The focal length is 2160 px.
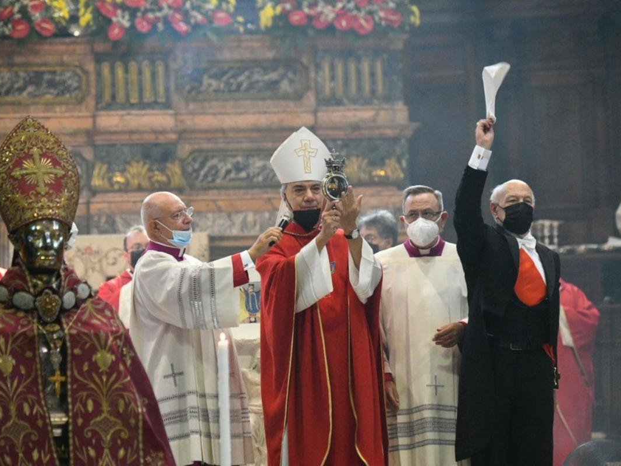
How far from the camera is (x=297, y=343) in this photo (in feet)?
34.2

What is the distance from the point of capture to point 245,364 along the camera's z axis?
12.9 m

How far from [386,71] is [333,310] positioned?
348 inches

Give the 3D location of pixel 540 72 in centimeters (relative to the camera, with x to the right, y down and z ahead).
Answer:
(227, -158, 2122)

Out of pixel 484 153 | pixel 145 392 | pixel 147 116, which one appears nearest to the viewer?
pixel 145 392

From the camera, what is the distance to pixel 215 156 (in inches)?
745

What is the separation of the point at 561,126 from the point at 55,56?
528 cm

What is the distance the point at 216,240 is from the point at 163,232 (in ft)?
24.5

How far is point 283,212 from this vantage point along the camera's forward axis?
10.9 metres

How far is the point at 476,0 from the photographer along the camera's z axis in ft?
69.2

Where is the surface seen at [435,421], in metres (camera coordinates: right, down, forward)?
(0.66, 1.00, 11.41)

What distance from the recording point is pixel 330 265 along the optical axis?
1056cm

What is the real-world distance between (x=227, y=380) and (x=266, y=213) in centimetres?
1191

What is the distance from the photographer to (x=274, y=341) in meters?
10.3

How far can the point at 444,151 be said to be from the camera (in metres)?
21.1

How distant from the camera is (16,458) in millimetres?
6445

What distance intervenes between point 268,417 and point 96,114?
8.82 m

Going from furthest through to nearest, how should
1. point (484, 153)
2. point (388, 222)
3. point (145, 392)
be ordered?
point (388, 222)
point (484, 153)
point (145, 392)

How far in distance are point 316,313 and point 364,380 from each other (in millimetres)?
435

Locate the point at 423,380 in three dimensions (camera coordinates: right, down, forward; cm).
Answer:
(60, 78, 1147)

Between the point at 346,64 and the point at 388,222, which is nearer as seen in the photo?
the point at 388,222

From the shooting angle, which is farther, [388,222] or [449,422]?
[388,222]

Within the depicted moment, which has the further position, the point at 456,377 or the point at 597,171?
the point at 597,171
